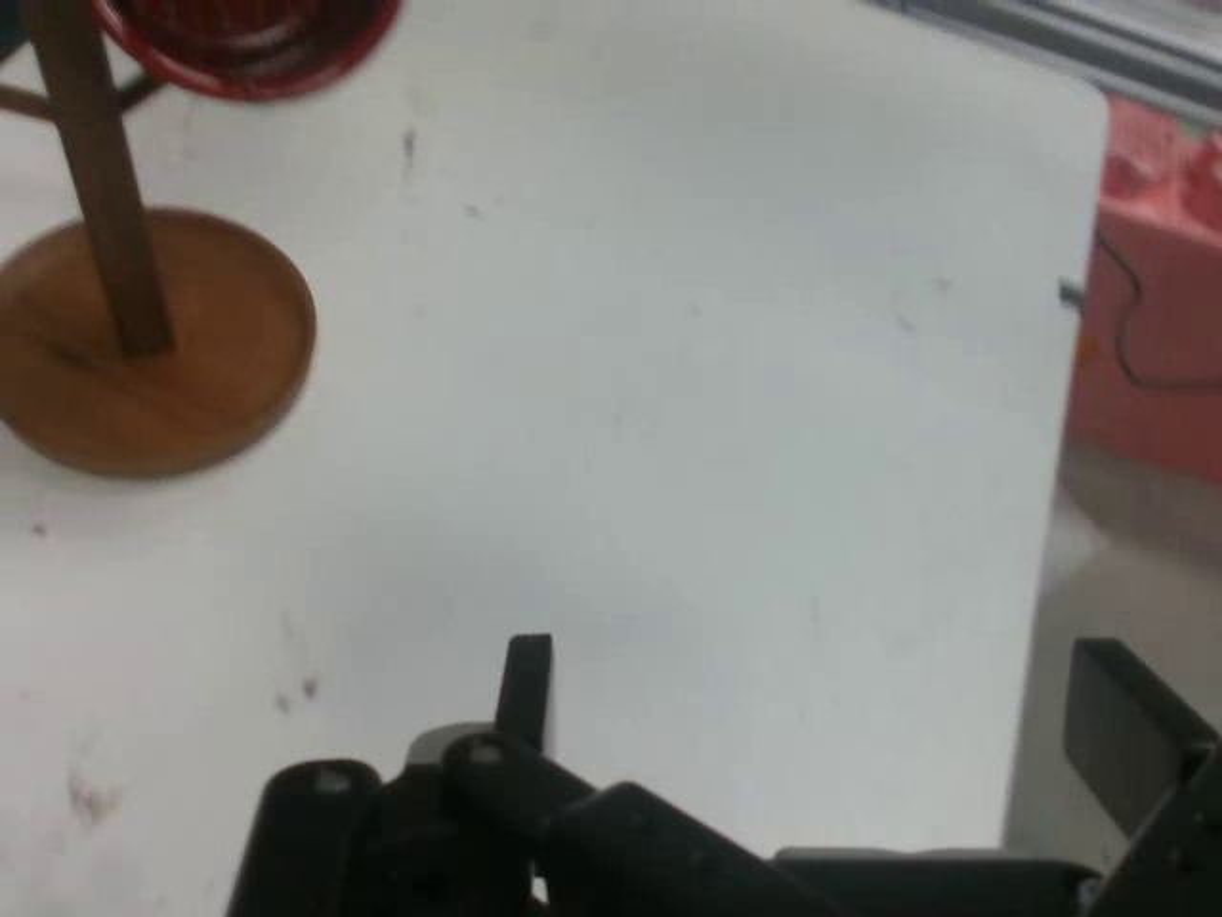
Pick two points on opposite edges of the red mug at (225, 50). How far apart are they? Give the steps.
Physical span ≈ 6.8 cm
Opposite edges: (126, 50), (371, 50)
Apparent span = 371 - 126 = 245 px
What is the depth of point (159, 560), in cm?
47.8
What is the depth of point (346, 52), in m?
0.35
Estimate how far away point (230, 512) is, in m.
0.50
